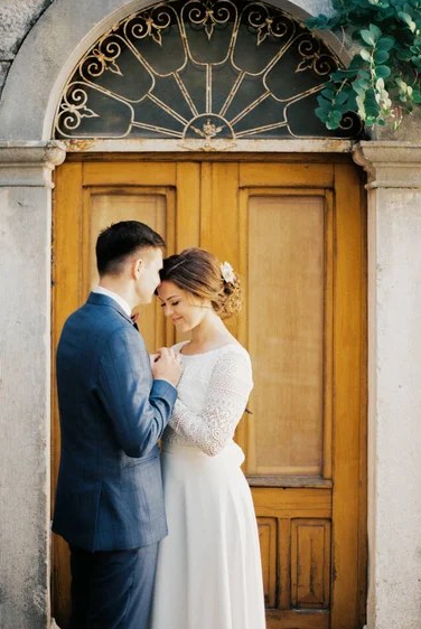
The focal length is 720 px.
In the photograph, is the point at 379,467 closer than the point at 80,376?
No

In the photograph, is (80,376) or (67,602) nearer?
(80,376)

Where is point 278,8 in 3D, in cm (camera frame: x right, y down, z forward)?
(38, -173, 406)

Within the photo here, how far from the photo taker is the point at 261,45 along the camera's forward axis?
164 inches

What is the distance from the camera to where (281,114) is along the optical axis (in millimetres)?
4176

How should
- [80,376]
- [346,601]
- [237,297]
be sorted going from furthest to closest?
[346,601] → [237,297] → [80,376]

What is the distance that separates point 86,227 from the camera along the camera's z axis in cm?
425

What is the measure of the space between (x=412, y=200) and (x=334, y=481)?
166cm

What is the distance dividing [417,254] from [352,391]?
2.84ft

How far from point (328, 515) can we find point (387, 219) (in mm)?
1731

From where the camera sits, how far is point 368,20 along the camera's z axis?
12.5 ft

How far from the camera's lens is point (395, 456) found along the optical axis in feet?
13.0

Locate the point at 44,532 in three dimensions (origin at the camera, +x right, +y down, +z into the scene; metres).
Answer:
(-0.92, 1.20, 3.98)

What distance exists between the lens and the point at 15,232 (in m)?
3.99

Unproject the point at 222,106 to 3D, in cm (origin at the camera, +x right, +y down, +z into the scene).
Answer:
(7, -120, 416)

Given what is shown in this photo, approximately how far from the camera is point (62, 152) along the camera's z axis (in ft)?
13.1

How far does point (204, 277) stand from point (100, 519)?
1132 mm

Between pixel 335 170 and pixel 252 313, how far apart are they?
0.97 m

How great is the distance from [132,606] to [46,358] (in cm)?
157

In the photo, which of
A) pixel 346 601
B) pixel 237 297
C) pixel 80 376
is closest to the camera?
pixel 80 376

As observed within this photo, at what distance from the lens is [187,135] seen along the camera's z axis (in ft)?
13.6

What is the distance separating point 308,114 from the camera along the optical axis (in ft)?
13.7
